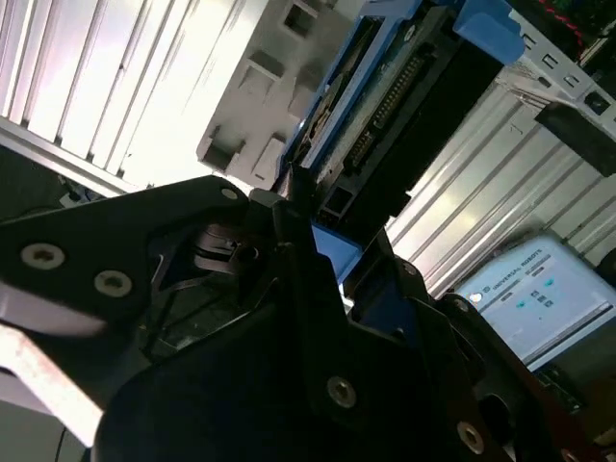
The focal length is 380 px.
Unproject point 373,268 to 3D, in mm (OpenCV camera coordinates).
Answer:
(23, 13, 130)

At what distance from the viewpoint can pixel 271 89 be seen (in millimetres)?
425

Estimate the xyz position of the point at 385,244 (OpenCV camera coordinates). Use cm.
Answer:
(2.8, 0.5, 13.4)

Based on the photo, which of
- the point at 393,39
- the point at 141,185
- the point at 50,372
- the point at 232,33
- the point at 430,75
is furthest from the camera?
the point at 141,185

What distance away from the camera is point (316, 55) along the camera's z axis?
40.8 cm

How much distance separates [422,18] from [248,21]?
1.089 feet

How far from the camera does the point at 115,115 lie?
450mm

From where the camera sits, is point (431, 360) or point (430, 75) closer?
point (431, 360)

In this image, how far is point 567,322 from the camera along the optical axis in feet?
1.850

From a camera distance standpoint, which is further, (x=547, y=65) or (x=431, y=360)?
(x=547, y=65)

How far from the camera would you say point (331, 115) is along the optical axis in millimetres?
165

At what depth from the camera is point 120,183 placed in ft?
1.611

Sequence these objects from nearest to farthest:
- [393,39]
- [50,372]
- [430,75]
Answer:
[50,372] → [430,75] → [393,39]

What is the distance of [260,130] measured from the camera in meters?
0.448

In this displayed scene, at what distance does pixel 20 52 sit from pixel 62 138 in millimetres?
97

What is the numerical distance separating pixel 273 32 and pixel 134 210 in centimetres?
37.3

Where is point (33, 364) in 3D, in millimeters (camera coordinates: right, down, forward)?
(-45, 22, 62)

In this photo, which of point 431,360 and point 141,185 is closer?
point 431,360

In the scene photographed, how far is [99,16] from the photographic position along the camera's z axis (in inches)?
15.67

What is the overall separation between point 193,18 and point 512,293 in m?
0.531

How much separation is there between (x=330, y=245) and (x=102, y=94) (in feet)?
1.417

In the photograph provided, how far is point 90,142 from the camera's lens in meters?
0.467

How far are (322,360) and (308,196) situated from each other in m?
0.073
